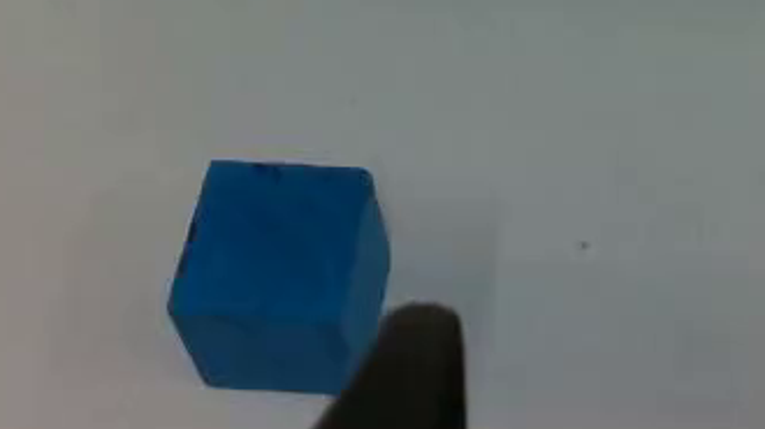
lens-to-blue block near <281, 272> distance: 0.40 metres
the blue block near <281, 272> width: 0.06 metres
